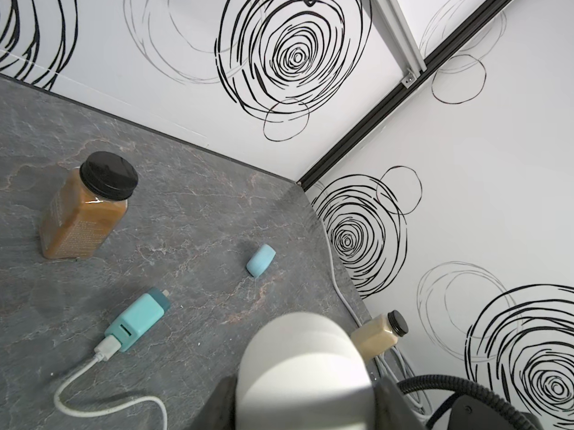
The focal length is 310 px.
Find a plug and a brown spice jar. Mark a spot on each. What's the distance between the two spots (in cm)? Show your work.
Plug: at (147, 310), depth ≈ 28.5 cm
Brown spice jar: at (89, 205), depth ≈ 25.9 cm
Gap in the image plane ≈ 9.8 cm
Depth gap = 28.5 − 25.9 = 2.6 cm
Total distance = √(gap in the image plane² + depth gap²) = √(9.8² + 2.6²) = 10.1 cm
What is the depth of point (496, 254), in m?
0.654
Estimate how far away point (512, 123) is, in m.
0.669
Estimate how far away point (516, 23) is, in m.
0.690
